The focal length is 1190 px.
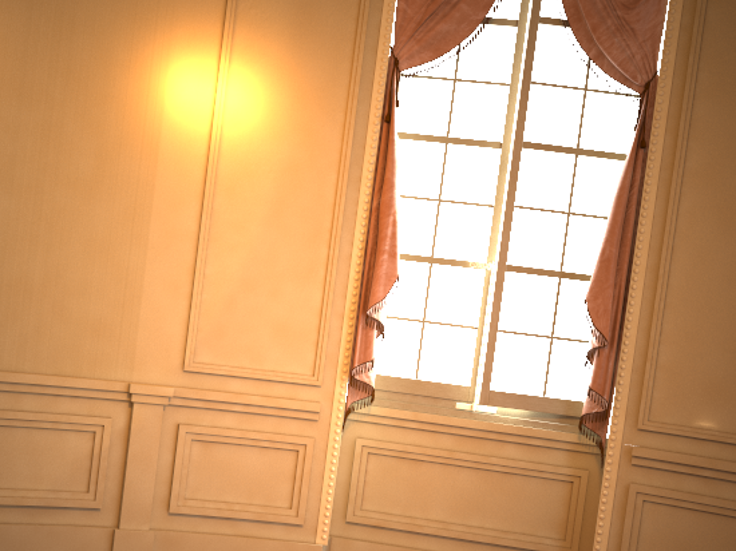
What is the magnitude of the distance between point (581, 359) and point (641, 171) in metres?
0.97

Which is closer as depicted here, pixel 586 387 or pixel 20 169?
pixel 20 169

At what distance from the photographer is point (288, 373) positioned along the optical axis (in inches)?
232

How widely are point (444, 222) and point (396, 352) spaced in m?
0.72

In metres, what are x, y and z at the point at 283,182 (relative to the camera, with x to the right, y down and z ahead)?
(-0.42, -0.46, 5.92)

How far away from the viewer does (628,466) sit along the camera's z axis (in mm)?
5757

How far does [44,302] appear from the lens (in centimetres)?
551

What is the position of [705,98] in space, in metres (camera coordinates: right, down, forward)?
(1.59, -0.83, 5.77)

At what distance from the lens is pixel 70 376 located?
557cm

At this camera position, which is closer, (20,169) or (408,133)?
(20,169)

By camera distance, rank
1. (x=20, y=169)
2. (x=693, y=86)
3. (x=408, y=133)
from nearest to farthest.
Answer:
1. (x=20, y=169)
2. (x=693, y=86)
3. (x=408, y=133)

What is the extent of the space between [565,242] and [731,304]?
2.88 ft

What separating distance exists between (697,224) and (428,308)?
139cm

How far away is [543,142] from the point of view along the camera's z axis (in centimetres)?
608

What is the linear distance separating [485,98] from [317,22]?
95 cm

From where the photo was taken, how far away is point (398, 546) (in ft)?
20.2

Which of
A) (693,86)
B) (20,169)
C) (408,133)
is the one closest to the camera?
(20,169)

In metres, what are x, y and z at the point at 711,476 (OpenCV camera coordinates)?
(1.61, 0.95, 5.58)

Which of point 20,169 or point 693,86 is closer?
point 20,169

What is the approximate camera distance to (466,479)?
6126mm

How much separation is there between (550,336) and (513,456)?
2.13ft

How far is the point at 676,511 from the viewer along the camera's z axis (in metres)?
5.65

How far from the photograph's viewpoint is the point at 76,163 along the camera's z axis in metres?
5.57
